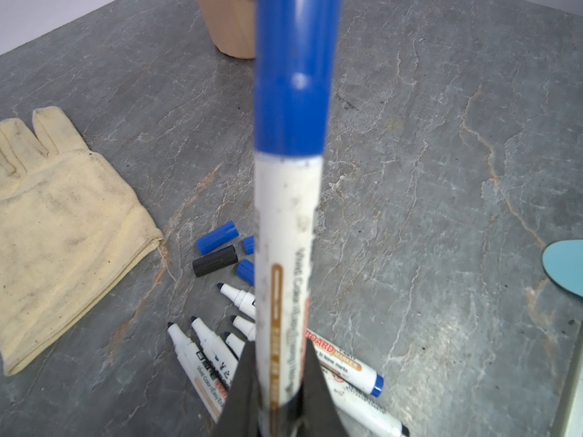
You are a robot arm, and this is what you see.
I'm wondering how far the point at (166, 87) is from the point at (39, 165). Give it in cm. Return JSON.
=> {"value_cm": 16.0}
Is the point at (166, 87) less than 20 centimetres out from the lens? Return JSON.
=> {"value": false}
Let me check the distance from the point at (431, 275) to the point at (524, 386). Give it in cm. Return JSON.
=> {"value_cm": 7.9}
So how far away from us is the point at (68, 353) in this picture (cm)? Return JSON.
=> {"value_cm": 16.8}
